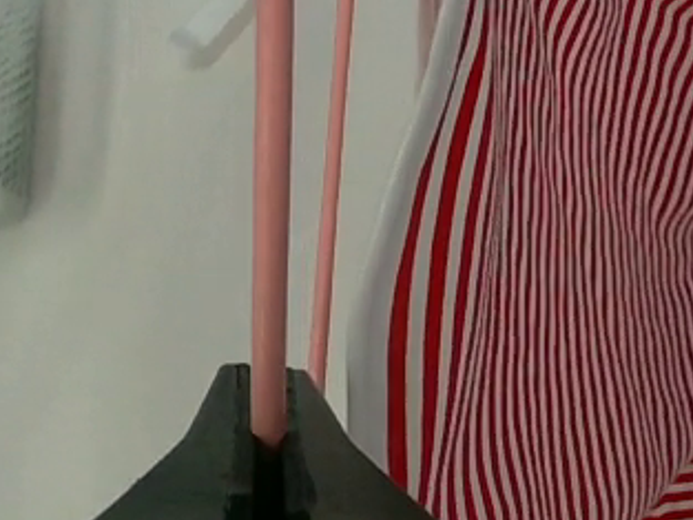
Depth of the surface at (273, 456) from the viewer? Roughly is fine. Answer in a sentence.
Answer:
The z-distance from the camera to the surface at (273, 456) is 102 millimeters.
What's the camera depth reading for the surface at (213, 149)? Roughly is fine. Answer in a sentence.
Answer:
The camera is separated from the surface at (213, 149) by 651 millimeters.
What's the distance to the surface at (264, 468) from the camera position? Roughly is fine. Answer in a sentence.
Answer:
The distance between the lens and the surface at (264, 468) is 99 millimeters.
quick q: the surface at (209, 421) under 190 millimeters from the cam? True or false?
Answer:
True.
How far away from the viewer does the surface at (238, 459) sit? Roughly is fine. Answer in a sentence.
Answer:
Relative to the camera, the surface at (238, 459) sits at a depth of 98 millimeters.
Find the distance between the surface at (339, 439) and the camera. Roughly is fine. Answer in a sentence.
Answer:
In camera coordinates, the surface at (339, 439) has a depth of 105 millimeters.
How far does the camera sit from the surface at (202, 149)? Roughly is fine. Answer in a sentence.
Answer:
The surface at (202, 149) sits 654 millimeters from the camera.
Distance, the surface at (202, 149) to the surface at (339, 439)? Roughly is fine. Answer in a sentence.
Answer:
The segment joining the surface at (202, 149) and the surface at (339, 439) has a length of 569 millimeters.
